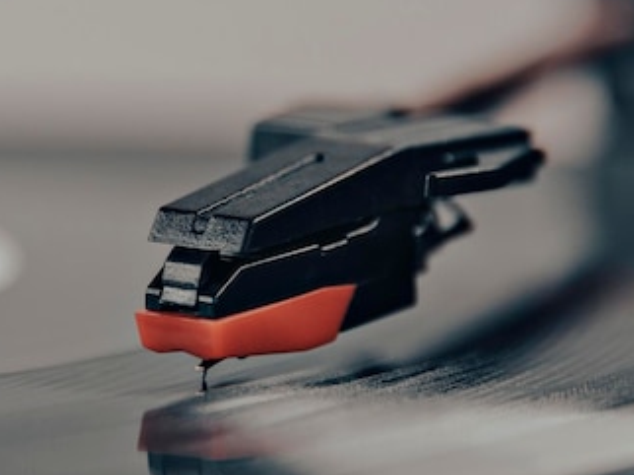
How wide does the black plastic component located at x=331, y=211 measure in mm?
approx. 20 mm
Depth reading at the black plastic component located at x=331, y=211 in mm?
approx. 235 mm
